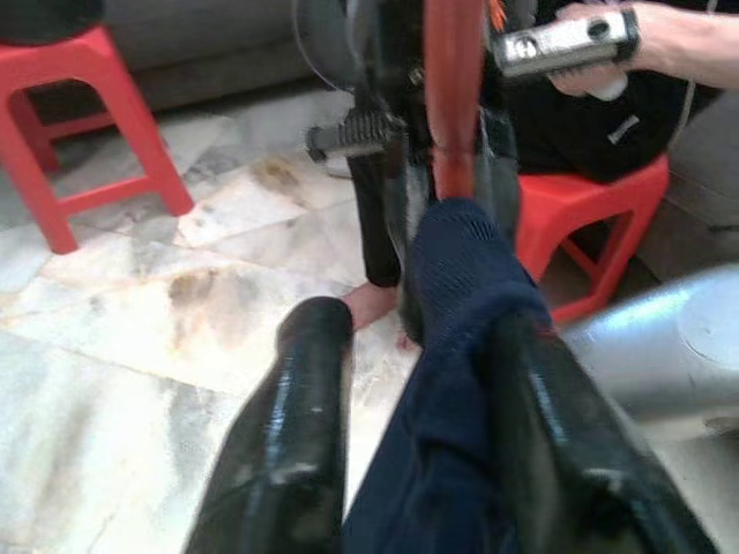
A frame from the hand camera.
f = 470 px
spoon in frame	no
navy cloth visible	yes
